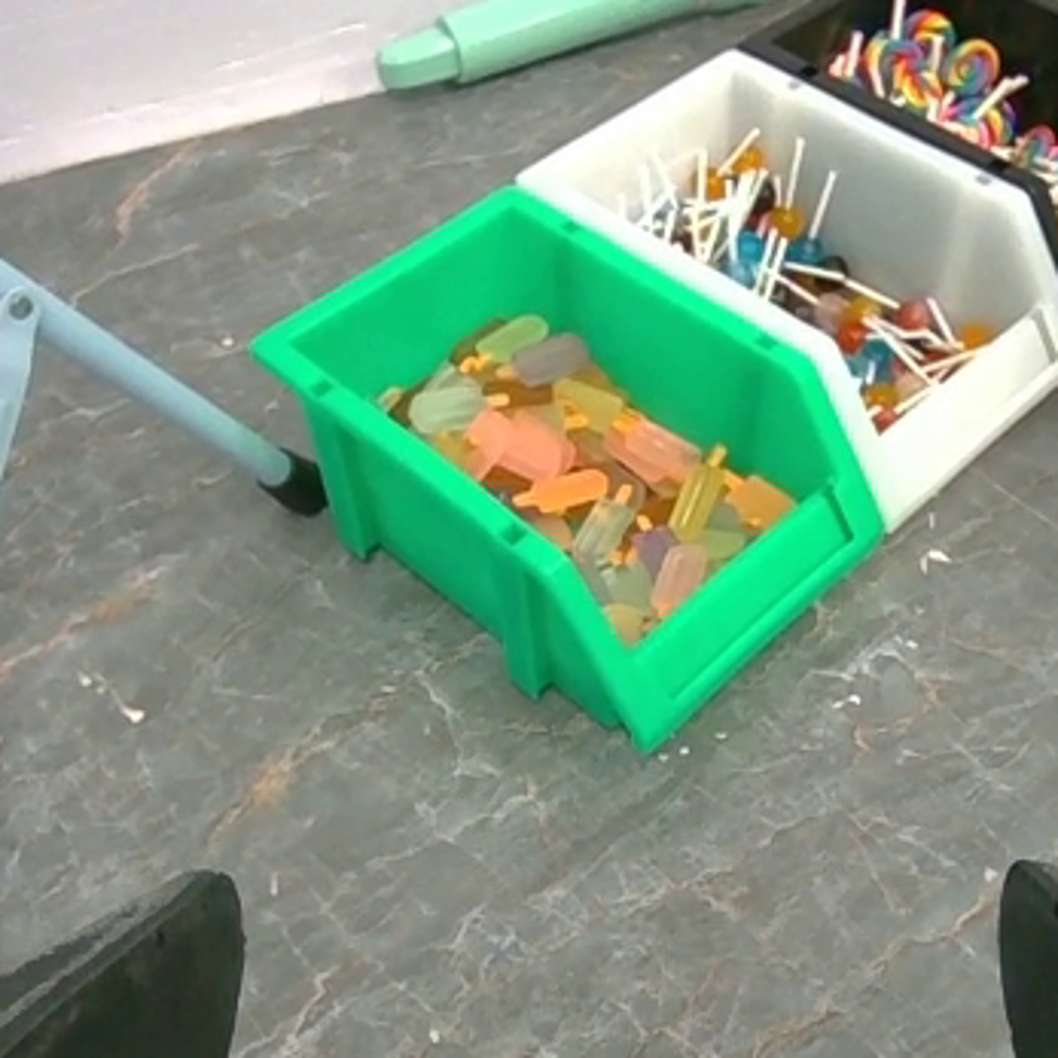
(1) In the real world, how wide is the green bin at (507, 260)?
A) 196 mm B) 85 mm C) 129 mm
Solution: C) 129 mm
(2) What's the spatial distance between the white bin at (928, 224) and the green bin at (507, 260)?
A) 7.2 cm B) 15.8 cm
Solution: B) 15.8 cm
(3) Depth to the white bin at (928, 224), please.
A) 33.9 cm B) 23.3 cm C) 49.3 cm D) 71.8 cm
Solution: C) 49.3 cm
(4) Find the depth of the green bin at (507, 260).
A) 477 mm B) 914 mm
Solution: A) 477 mm
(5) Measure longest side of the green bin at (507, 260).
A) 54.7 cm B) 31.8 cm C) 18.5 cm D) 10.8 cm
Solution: C) 18.5 cm
